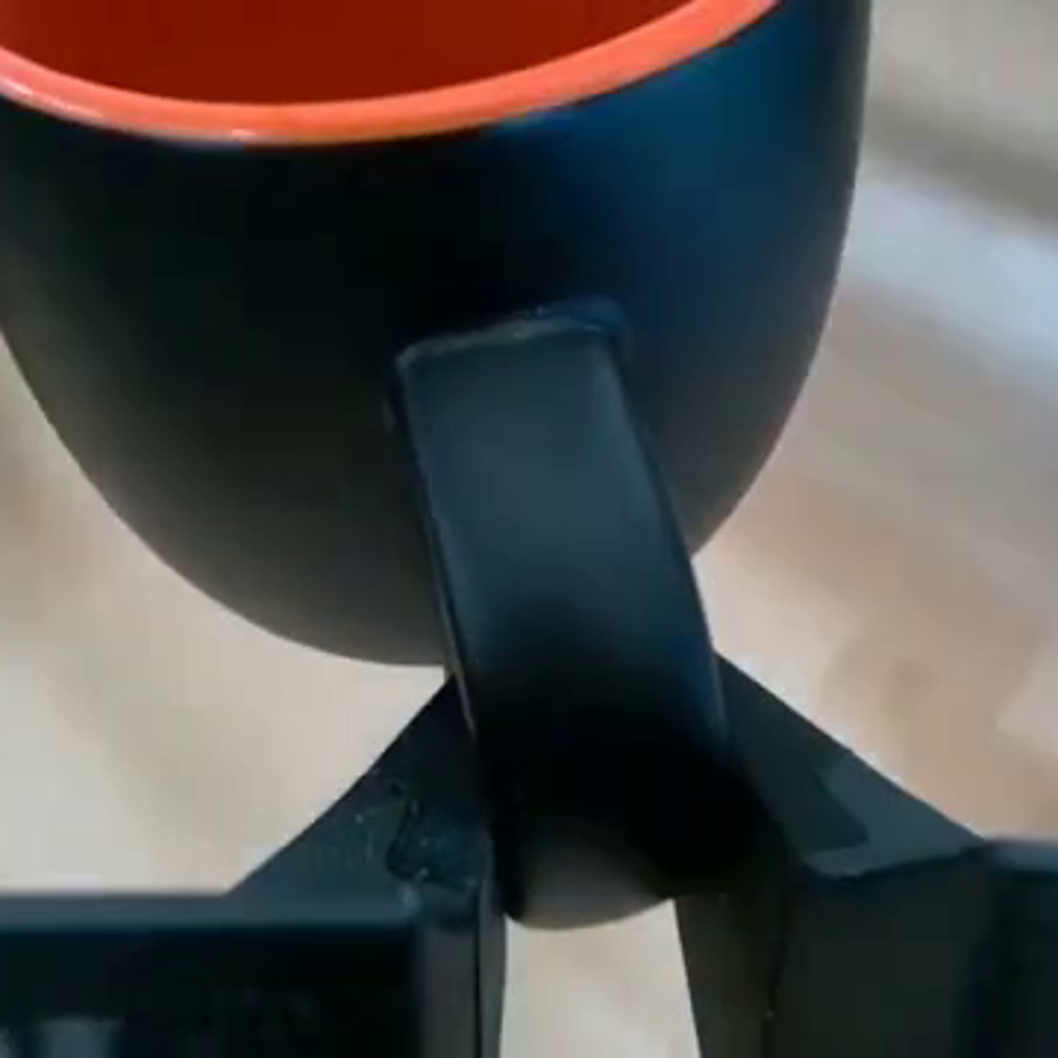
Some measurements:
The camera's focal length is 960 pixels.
In the camera's view, which way would the handle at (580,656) need to slide to line up with the black mug: left or right?
=> left
If the handle were exchanged with the black mug, would the handle have to travel leftward in the camera's view?
=> yes
